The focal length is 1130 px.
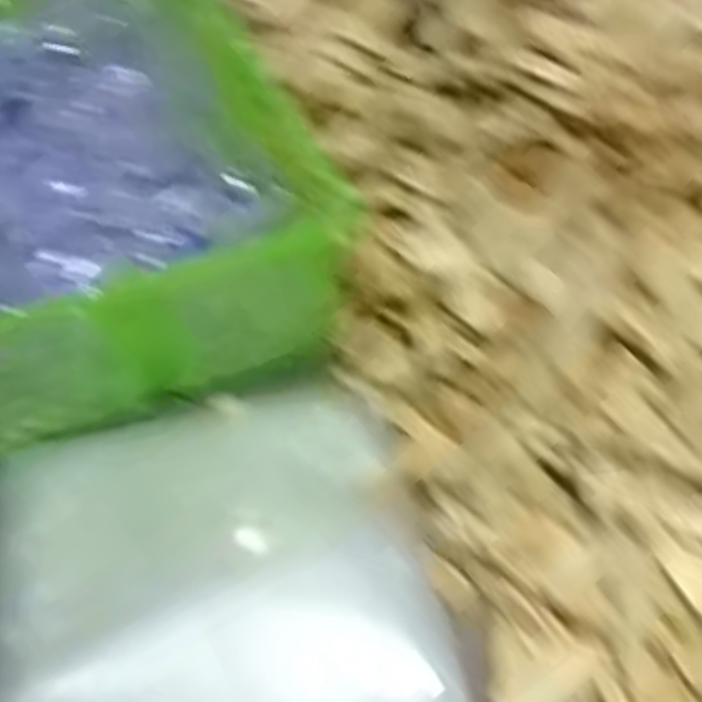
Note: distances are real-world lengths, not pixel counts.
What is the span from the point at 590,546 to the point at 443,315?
0.126m

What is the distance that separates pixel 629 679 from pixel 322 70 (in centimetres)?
36.1

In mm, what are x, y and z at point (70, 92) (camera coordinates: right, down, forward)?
(-174, -160, 684)

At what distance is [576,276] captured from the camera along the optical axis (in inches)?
19.64

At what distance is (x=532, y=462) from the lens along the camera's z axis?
503 millimetres

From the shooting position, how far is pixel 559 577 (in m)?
0.482

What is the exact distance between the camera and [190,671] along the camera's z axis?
46.6 cm

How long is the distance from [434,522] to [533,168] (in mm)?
167

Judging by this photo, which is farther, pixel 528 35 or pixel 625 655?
pixel 528 35

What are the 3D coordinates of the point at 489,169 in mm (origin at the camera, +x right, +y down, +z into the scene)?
(66, -86, 530)

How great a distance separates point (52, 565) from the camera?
1.681 feet

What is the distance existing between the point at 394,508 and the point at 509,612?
70 millimetres

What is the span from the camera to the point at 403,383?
0.577 meters

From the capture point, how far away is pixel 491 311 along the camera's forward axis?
52.2cm

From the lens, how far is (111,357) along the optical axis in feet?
1.831

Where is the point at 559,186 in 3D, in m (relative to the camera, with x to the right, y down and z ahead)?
(0.094, -0.075, 0.506)

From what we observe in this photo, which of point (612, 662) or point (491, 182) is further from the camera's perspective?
point (491, 182)

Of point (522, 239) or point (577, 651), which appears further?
point (522, 239)

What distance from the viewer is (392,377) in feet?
1.906

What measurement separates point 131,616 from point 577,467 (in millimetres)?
199

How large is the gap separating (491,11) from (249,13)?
0.225 meters
